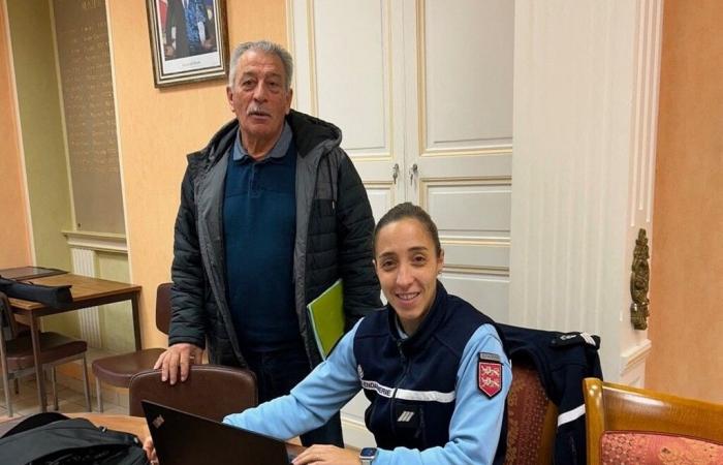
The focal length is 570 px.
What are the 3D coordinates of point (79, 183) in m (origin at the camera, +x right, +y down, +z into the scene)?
(-1.96, -0.34, 3.97)

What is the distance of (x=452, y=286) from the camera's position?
7.43ft

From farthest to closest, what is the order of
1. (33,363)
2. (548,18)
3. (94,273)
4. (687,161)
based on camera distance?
(94,273) → (33,363) → (687,161) → (548,18)

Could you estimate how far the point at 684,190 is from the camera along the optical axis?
1.78m

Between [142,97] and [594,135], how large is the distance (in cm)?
255

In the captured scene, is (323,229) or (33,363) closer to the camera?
(323,229)

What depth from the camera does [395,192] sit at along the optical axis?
7.76 ft

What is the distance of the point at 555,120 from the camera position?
1495 millimetres

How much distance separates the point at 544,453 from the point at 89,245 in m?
3.56

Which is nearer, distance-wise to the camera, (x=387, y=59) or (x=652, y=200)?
(x=652, y=200)

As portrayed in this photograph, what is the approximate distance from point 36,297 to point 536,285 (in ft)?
8.56

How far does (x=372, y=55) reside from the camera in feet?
7.68

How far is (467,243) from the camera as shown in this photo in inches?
86.3

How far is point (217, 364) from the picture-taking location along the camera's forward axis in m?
1.62

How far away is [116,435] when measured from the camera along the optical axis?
1149 mm

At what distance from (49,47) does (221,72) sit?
1.93m

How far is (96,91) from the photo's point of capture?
3.73 metres

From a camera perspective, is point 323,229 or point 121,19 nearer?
point 323,229

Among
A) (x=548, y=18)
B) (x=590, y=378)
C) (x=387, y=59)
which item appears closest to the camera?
(x=590, y=378)

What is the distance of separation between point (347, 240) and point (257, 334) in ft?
1.16

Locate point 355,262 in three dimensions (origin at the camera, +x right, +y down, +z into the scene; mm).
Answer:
(-16, 84, 1574)

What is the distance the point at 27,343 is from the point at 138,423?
2395mm

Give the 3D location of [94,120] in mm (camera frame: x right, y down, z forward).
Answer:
(-1771, -743, 3795)
